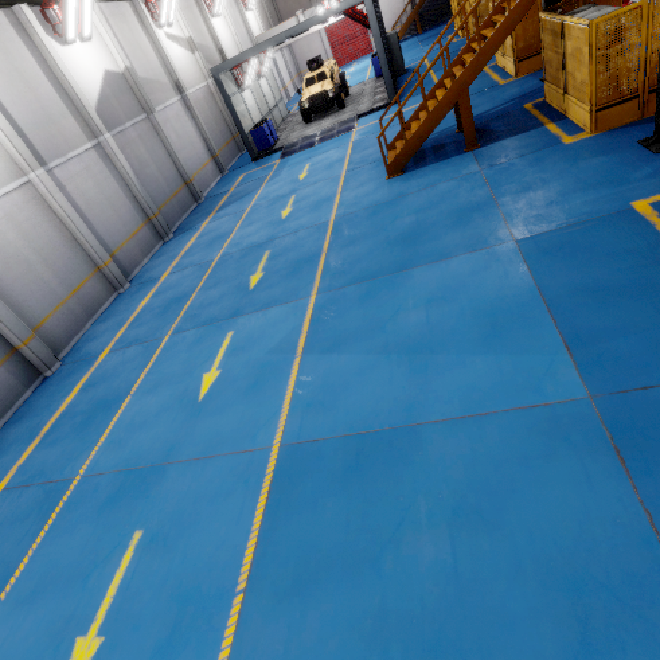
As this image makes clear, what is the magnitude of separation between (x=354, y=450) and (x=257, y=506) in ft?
4.71

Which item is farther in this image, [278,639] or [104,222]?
[104,222]

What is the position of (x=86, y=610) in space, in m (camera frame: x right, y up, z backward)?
(-3.02, -3.49, -5.08)

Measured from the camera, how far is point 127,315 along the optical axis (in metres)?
12.7

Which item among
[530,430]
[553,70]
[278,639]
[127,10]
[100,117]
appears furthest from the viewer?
[127,10]

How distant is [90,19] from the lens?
624 inches

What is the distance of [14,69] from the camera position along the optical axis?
508 inches

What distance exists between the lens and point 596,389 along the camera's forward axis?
16.4 feet

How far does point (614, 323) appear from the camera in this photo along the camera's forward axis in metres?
5.68

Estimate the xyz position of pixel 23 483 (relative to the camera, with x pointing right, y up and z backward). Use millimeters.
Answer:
(-5720, -2874, -7770)

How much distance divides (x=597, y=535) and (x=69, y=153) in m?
16.7

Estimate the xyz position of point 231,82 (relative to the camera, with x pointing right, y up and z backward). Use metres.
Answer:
(-5.08, 12.67, -22.85)

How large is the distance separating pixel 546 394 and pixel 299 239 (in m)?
8.48

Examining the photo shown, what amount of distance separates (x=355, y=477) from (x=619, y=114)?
34.1ft

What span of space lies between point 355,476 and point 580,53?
10.9 meters

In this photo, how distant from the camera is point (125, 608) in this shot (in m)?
4.92

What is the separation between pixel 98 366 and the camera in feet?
34.7

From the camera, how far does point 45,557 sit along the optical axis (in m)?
6.07

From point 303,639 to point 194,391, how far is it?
5.04 meters

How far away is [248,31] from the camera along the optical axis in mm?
33706

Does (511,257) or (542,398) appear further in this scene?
(511,257)

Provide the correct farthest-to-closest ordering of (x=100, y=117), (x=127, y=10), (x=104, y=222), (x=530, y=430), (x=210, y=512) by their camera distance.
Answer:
1. (x=127, y=10)
2. (x=100, y=117)
3. (x=104, y=222)
4. (x=210, y=512)
5. (x=530, y=430)

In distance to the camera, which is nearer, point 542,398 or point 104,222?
point 542,398
